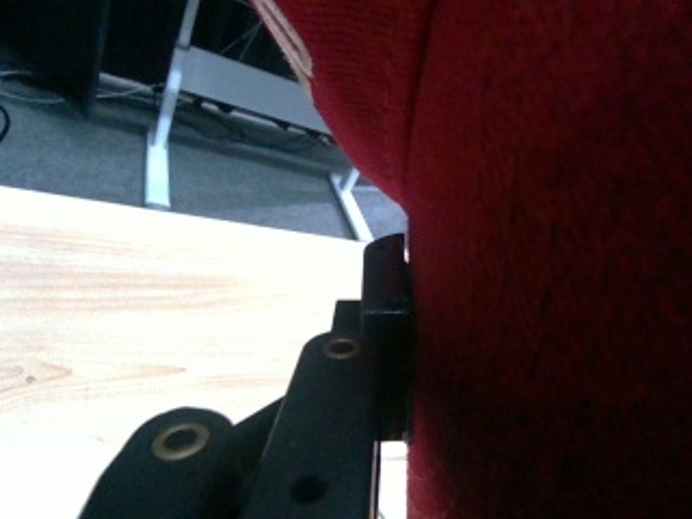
Please tell me whether the spot at pixel x=282, y=154 or the spot at pixel x=204, y=37 is farther from the camera.

I'd go with the spot at pixel x=282, y=154.

At what distance from the camera does the spot at pixel x=135, y=87 appear? Round it.

Maybe 1.8m.

Which of the spot at pixel x=301, y=251 or the spot at pixel x=120, y=347 is the shorter distance from the camera?

The nearer one is the spot at pixel x=120, y=347.

What distance is the spot at pixel x=128, y=109 from the camera at? Round it.

Roughly 1.7m.

Taking depth into account, what's the distance between the spot at pixel x=204, y=37 and the spot at pixel x=135, y=87? Round it.

Somewhere around 0.4m.

